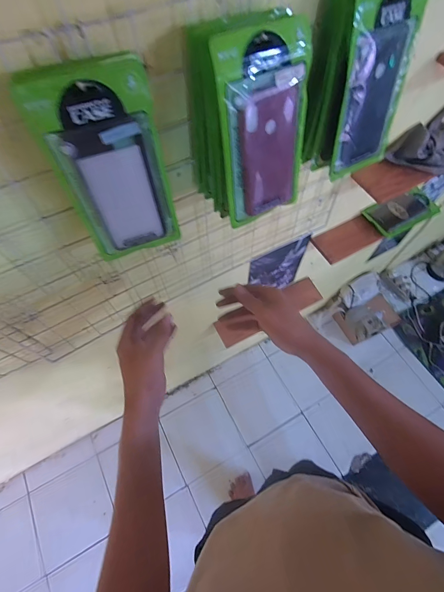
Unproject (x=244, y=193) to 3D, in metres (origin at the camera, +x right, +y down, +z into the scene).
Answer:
(0.029, -0.135, 0.393)

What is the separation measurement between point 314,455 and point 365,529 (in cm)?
113.6

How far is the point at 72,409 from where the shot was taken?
4.008 feet

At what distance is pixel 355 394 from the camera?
1.206 feet

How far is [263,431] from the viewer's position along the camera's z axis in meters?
1.389

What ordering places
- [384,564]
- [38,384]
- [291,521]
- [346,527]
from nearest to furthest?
[384,564]
[346,527]
[291,521]
[38,384]

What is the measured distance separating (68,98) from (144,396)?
12.49 inches

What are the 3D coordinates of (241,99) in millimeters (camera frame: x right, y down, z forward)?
(20, -201, 306)

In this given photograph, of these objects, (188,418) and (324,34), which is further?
(188,418)

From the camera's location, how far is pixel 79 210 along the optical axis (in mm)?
344

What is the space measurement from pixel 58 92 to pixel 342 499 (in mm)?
543

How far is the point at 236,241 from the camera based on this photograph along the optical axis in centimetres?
66.8

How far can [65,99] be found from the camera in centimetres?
26.3

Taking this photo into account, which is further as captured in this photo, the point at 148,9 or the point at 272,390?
the point at 272,390

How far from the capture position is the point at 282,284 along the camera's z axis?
1.031 meters

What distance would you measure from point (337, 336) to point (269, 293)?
124.9cm

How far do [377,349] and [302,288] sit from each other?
0.707m

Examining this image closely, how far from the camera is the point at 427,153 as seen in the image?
673 millimetres

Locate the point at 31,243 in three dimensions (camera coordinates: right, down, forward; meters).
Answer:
(-0.275, -0.075, 0.431)

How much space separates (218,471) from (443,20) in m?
1.479

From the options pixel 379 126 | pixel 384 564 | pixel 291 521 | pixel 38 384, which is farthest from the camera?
pixel 38 384

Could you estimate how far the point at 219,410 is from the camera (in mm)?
1386

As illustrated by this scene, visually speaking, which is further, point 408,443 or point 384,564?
point 408,443
